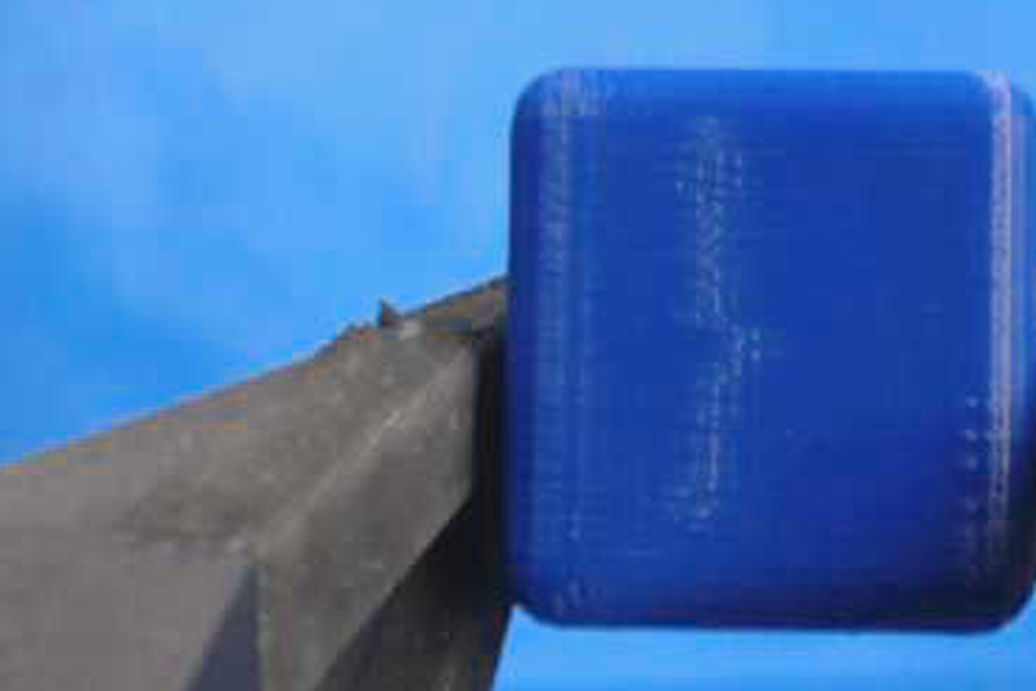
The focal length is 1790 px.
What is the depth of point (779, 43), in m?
0.517
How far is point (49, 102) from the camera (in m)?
0.523
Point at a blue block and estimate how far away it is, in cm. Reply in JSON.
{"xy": [776, 360], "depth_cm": 13.0}
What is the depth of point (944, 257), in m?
0.131
